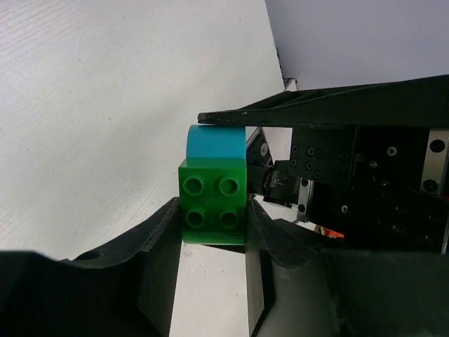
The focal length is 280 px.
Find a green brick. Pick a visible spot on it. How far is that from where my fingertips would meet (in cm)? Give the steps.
Where the fingertips would meet: at (211, 204), depth ≈ 14.9 cm
Green brick: at (212, 182), depth ≈ 13.0 cm
Forward = object depth − fingertip depth = 13.0 − 14.9 = -1.9 cm
Right of the fingertips ≈ 0.1 cm
Down from the fingertips ≈ -1.2 cm
Distance = √(forward² + right² + down²) = √((-1.9)² + 0.1² + (-1.2)²) = 2.2 cm
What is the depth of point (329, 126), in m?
0.141
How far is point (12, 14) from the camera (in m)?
0.233
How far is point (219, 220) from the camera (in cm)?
13.3
